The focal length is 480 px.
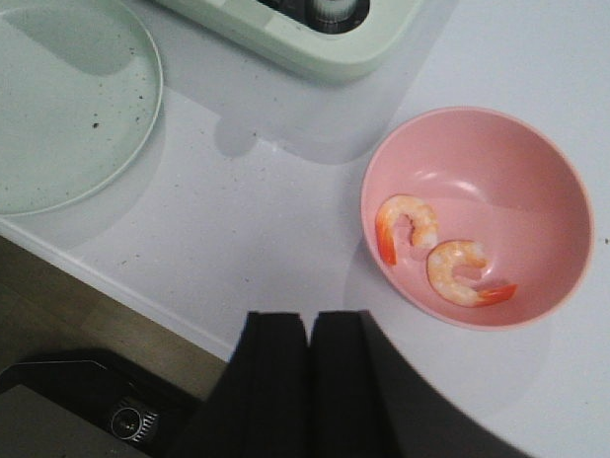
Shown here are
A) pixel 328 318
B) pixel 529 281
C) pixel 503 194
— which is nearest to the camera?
pixel 328 318

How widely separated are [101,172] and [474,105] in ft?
0.89

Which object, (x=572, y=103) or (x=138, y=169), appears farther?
(x=572, y=103)

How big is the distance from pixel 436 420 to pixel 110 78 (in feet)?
1.14

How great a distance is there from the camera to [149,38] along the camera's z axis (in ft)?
1.12

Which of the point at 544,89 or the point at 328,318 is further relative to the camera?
the point at 544,89

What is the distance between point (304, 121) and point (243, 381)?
11.28 inches

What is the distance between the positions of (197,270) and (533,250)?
0.21m

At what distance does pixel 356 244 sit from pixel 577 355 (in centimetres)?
15.5

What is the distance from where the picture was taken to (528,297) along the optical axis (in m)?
0.28

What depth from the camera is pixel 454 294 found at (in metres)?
0.30

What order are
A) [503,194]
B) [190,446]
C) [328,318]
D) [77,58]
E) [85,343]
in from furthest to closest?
[85,343] → [77,58] → [503,194] → [328,318] → [190,446]

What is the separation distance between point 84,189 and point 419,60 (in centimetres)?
26.1

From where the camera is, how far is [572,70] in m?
0.38

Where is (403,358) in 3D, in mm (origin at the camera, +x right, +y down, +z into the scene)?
(18, 24, 90)

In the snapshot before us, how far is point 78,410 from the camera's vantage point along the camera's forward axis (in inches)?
32.17

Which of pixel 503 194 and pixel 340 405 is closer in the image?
pixel 340 405

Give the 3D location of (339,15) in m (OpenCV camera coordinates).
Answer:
(0.022, -0.135, 0.304)

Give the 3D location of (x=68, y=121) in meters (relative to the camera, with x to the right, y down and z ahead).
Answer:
(-0.164, -0.074, 0.338)

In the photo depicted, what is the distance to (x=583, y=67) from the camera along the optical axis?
0.38 meters

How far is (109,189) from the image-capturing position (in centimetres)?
32.7

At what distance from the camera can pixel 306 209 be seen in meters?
0.33

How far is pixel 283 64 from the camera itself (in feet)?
1.09
